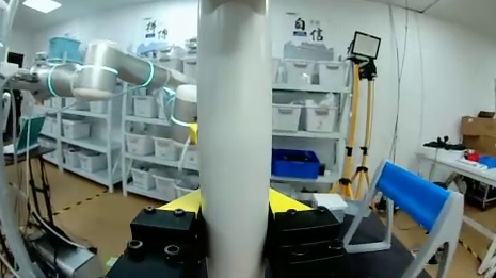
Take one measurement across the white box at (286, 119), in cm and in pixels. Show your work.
Physical span ≈ 22.6 cm
Opposite edges: (286, 130), (288, 104)
Span in the image = √((288 - 286)² + (130 - 104)²) = 26 px
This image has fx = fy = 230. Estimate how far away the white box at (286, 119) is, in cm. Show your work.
Depth = focal length × physical span / span in the image = 230 × 22.6 / 26 = 199.9 cm
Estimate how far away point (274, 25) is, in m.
2.563
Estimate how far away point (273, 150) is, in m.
2.471
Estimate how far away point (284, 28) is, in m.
2.541
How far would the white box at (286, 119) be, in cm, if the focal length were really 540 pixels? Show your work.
Depth = focal length × physical span / span in the image = 540 × 22.6 / 26 = 469.4 cm
